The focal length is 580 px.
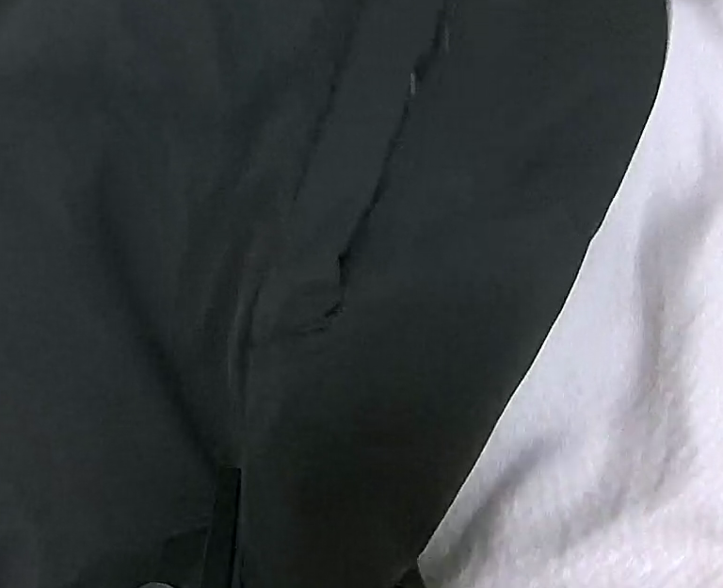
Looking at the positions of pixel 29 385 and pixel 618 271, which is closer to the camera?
pixel 29 385

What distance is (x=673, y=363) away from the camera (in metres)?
0.180

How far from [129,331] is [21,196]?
0.208ft

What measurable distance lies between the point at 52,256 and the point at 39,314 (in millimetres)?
18

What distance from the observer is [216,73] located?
17.4cm

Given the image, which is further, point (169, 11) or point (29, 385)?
point (169, 11)

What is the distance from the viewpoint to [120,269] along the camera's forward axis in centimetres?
15.4

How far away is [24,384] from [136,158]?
0.251 ft

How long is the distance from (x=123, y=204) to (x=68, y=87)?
0.190 ft

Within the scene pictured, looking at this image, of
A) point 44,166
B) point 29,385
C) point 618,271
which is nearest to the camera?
point 29,385

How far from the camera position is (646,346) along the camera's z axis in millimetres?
183

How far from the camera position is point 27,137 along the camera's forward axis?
0.168m

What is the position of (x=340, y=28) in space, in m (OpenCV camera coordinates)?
(-0.004, -0.087, 0.177)

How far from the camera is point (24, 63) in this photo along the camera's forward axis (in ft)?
0.583

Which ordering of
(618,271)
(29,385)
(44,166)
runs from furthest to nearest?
(618,271), (44,166), (29,385)

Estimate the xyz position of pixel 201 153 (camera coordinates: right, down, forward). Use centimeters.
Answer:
(-4.6, -4.3, 16.5)

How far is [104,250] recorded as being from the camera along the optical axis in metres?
0.155

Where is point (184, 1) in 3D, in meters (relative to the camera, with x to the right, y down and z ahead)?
(-0.059, -0.107, 0.183)

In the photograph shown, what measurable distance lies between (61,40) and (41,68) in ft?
0.043

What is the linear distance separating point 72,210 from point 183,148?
1.54 inches

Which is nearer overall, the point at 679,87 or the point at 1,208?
the point at 1,208

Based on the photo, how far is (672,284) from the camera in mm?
189

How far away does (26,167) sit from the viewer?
16.4cm
